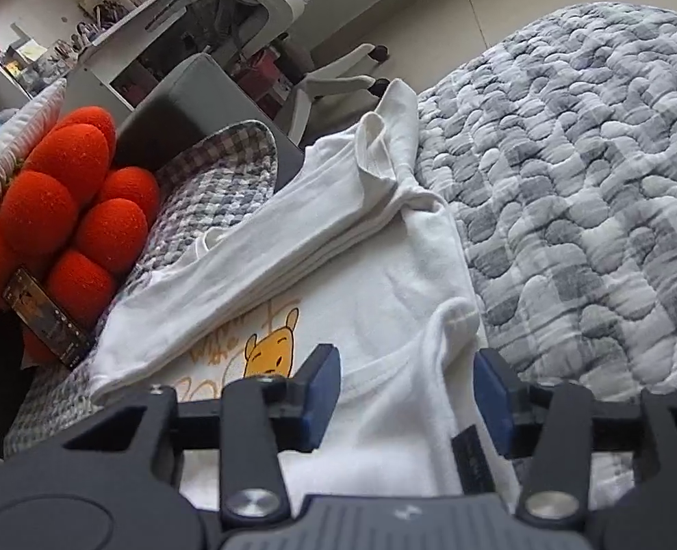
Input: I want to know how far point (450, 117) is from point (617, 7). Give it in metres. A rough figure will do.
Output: 0.15 m
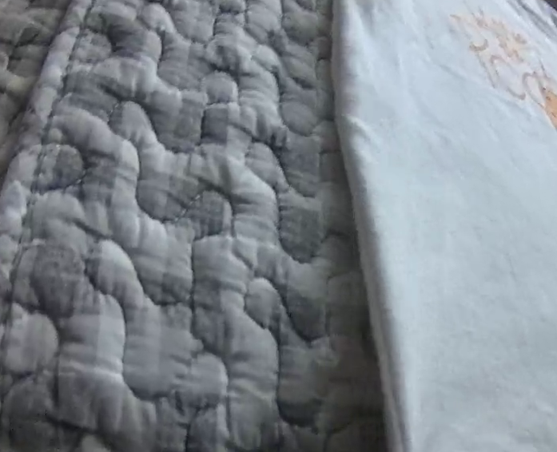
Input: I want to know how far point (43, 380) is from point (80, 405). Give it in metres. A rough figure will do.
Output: 0.01 m
